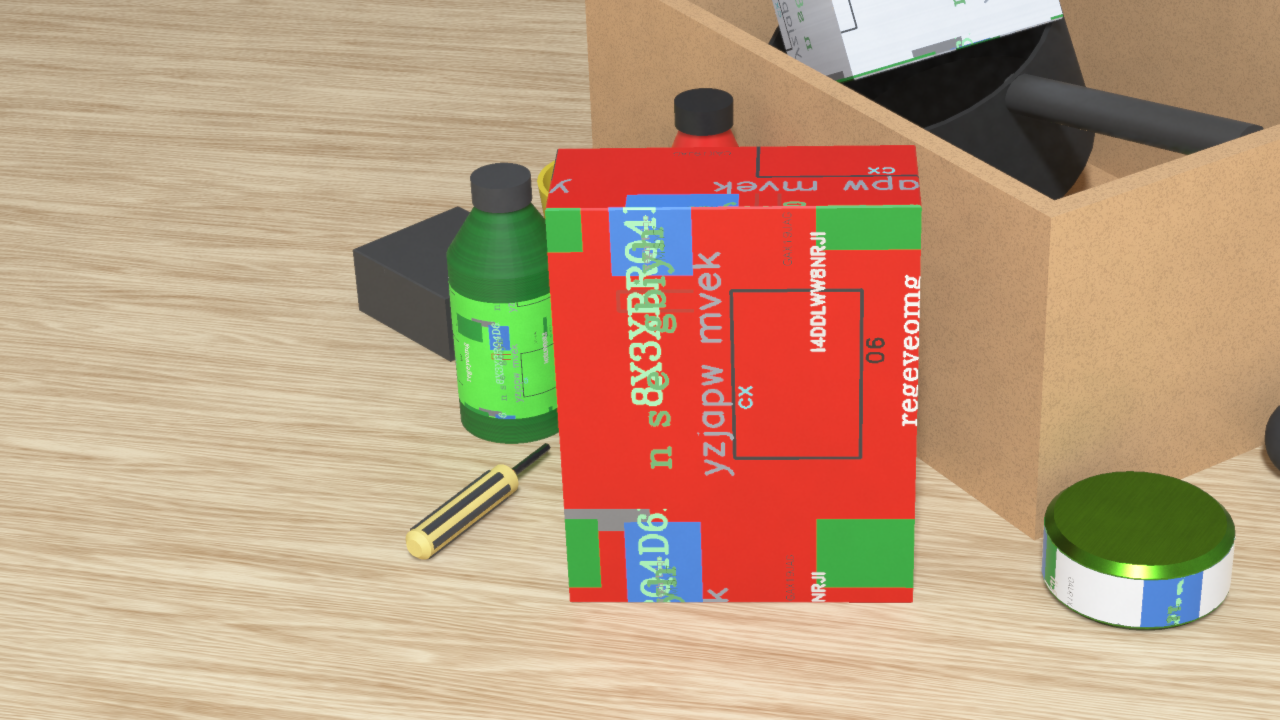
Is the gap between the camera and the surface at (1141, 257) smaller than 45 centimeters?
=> No
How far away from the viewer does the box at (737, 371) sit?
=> 105.3 centimeters
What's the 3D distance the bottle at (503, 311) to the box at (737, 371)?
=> 18.8 centimeters
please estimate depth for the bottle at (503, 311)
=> 120.3 centimeters
